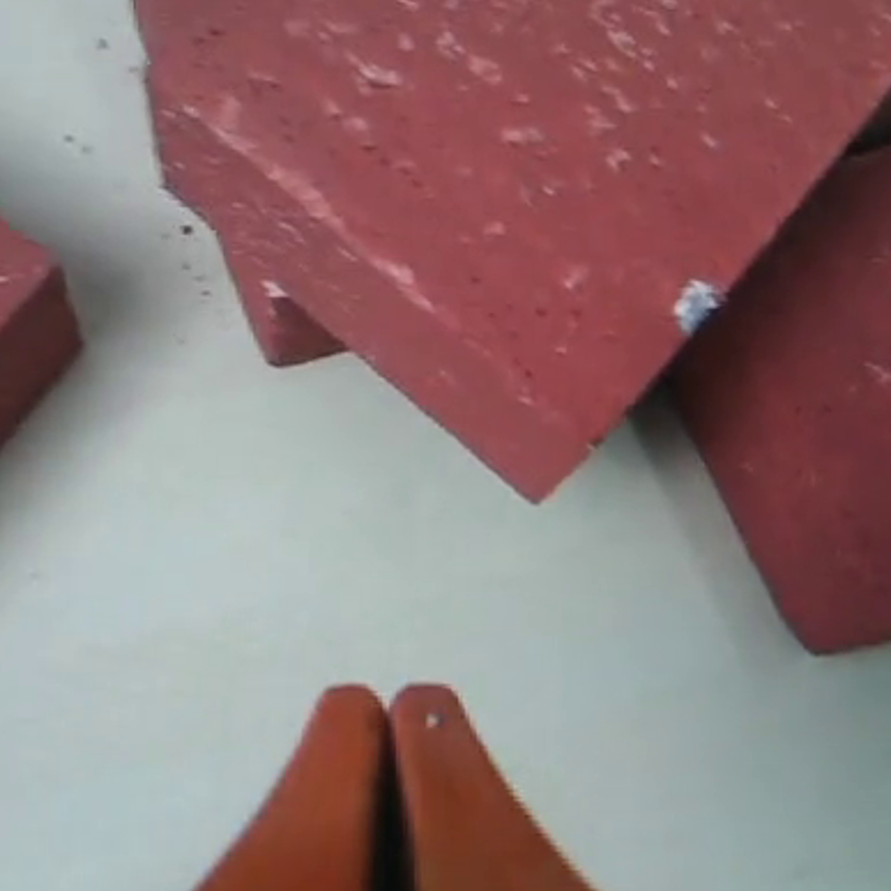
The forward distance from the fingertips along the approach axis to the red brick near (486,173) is 0.139 meters.
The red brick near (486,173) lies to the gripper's right.
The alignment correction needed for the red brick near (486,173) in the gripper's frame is 0.022 meters to the right and 0.048 meters up.
